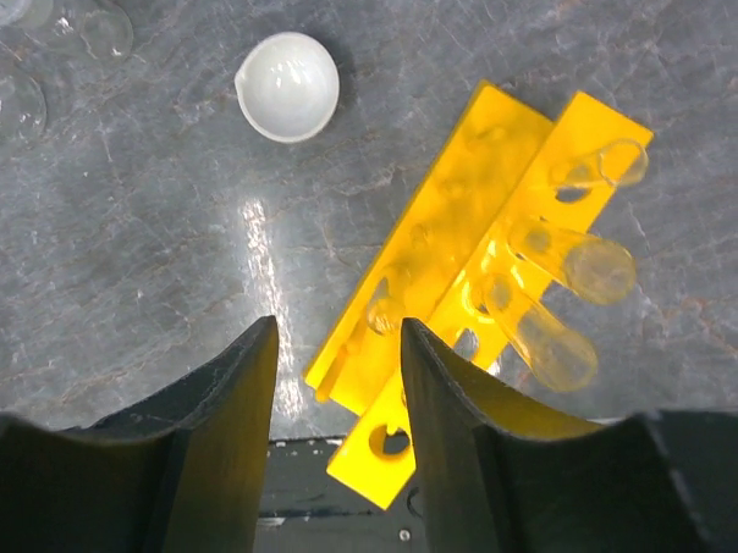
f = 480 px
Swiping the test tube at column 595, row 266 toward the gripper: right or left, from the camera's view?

left

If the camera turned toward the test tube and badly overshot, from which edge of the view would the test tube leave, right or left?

left

